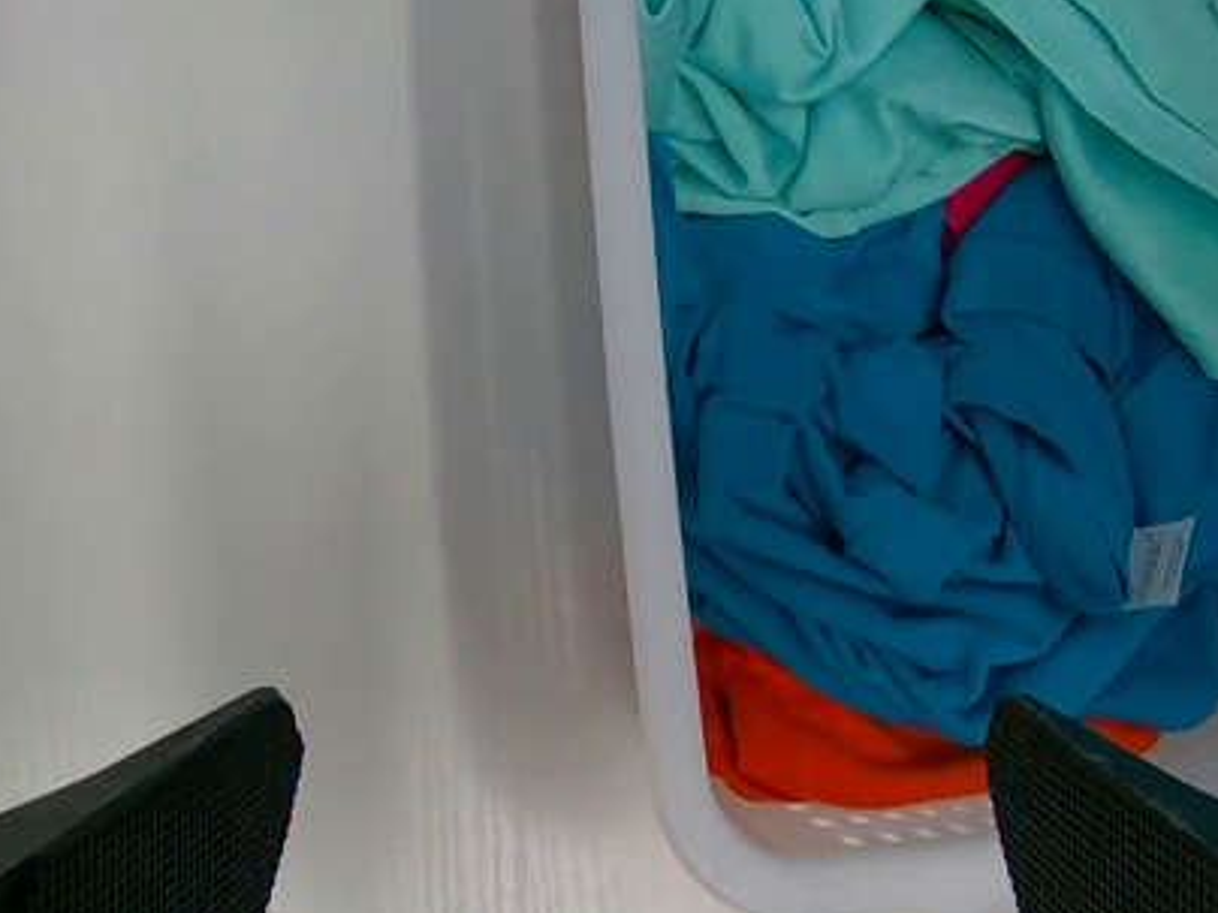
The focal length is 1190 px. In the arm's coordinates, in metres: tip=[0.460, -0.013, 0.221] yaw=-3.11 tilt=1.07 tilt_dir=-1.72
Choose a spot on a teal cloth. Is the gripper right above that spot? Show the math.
Teal cloth: at (875, 19)
Going straight down, the gripper lands at: (426, 739)
Error right in the picture: about 0.105 m
Error up in the picture: about 0.197 m
Picture right, in the arm's axes = (cos(yaw), sin(yaw)) = (cos(-3.11), sin(-3.11)) = (-1.000, -0.032)
Picture up, in the arm's axes = (-sin(yaw), cos(yaw)) = (0.032, -1.000)
Move = error right * picture right + error up * picture up = 0.105 * (-1.000, -0.032) + 0.197 * (0.032, -1.000) = (-0.099, -0.200) m
Goal = tip + move = (0.460, -0.013) + (-0.099, -0.200) = (0.361, -0.213) m
Length of the move = sqrt((-0.099)^2 + (-0.200)^2) = 0.223 m
Lined up (within 0.02 m)? 0.223 >= 0.02, so no
